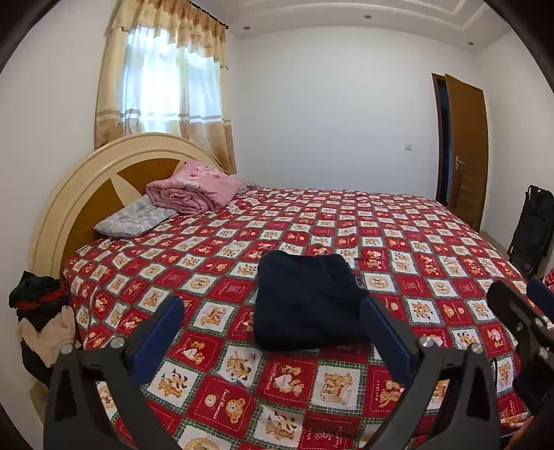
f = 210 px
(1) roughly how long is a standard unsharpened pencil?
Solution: about 19 cm
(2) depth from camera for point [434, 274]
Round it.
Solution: Its depth is about 47 centimetres.
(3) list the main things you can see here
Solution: bed, patterned bedspread, dark folded cloth, pillow, pink bedding, curtains, door, backpack, pile of clothes, gripper fingers
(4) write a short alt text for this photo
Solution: a gripper's view of a big bed in a white-walled bedroom, with a dark piece of cloth lying in the middle.
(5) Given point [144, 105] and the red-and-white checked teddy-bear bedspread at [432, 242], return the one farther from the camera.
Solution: Point [144, 105], I'd say.
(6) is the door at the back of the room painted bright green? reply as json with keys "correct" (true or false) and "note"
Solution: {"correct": false, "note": "the door is brown, not bright green"}
